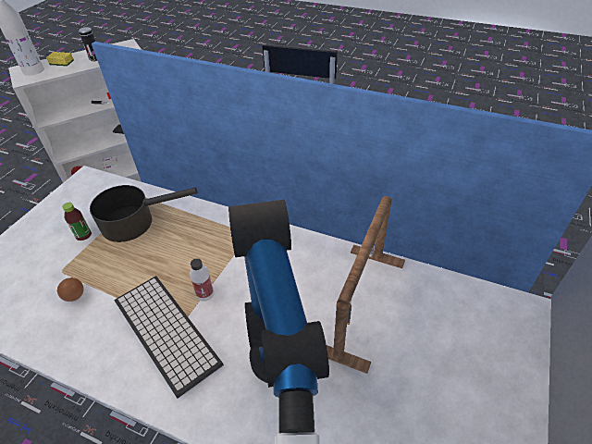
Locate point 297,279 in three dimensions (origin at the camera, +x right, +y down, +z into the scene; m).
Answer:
(0.004, 0.167, 1.271)

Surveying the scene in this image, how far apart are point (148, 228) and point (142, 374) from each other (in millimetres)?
509

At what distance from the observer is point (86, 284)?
128.0 cm

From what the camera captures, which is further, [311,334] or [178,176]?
[178,176]

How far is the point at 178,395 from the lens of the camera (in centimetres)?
102.9

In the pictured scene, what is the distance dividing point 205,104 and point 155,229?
0.482m

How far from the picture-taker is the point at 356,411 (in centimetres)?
100.4

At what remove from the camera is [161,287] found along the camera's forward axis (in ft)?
4.091

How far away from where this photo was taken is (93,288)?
1.270 m

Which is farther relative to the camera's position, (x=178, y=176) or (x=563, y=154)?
(x=178, y=176)

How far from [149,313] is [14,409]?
4.025 ft

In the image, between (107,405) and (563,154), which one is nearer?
(107,405)

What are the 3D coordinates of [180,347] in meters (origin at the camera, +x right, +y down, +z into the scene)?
(-0.292, 0.317, 1.111)

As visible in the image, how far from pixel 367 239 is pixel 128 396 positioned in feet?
2.234

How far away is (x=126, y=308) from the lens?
47.09 inches

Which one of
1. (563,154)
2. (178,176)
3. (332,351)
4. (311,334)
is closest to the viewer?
(311,334)

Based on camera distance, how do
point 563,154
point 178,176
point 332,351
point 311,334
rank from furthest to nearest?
point 178,176, point 563,154, point 332,351, point 311,334

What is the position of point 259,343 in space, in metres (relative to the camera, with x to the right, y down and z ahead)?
(-0.078, 0.259, 0.934)

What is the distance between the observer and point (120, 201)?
1.479 m

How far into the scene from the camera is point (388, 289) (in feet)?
4.068

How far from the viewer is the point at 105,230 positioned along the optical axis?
1361mm

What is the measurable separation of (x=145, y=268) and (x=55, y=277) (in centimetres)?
26.6

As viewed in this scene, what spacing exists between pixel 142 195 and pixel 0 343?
56.5 centimetres
